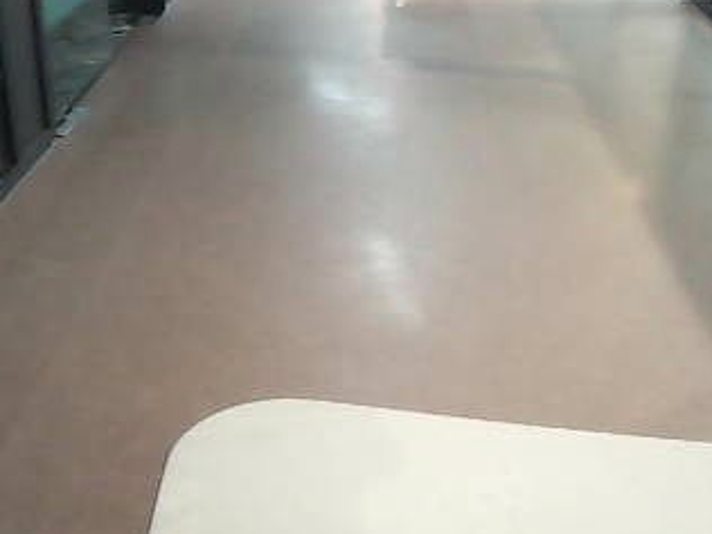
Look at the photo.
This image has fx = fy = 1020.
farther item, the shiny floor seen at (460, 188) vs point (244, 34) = point (244, 34)
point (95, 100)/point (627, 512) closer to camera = point (627, 512)
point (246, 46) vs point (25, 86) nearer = point (25, 86)
